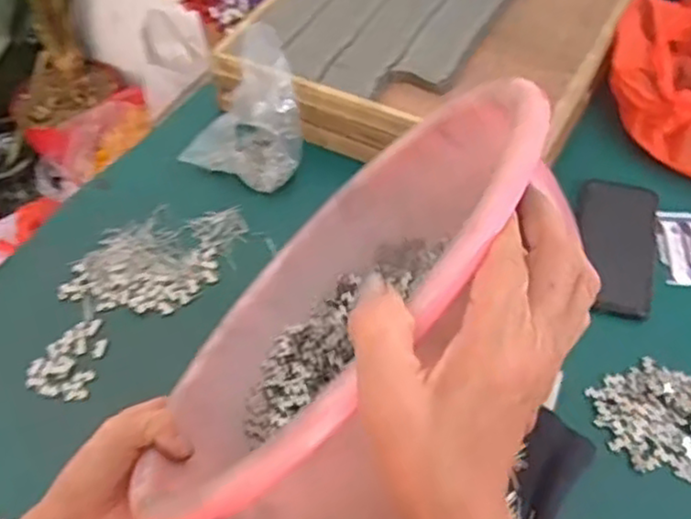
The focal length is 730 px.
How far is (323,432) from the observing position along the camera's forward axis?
0.304 meters

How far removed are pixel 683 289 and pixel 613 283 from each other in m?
0.062

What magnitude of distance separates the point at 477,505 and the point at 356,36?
26.50 inches

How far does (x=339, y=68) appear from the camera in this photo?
2.682 ft

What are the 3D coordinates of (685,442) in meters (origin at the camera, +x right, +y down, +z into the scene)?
(0.286, 0.154, 0.610)

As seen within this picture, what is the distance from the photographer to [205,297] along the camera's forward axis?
28.67 inches

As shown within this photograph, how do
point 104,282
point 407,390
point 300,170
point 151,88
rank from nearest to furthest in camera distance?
point 407,390 → point 104,282 → point 300,170 → point 151,88

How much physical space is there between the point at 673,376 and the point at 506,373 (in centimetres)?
43.9

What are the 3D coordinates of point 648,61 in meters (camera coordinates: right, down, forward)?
(0.337, -0.220, 0.808)

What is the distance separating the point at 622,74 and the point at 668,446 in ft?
1.344

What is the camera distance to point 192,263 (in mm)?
756

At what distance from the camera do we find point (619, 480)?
596mm

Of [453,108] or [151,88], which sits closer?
[453,108]

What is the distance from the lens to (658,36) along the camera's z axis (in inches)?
32.94

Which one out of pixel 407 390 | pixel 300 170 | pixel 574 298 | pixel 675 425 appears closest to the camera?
pixel 407 390

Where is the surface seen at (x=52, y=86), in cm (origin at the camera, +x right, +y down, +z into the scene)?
(-65.9, -38.9, 163.6)

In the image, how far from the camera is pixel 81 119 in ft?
5.177

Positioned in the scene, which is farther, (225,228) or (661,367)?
(225,228)

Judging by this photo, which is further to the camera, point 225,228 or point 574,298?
point 225,228

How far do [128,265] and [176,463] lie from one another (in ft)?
1.066

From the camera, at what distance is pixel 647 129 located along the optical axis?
0.800 meters

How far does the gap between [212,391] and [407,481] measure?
1.028 feet

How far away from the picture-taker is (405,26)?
85.5 centimetres
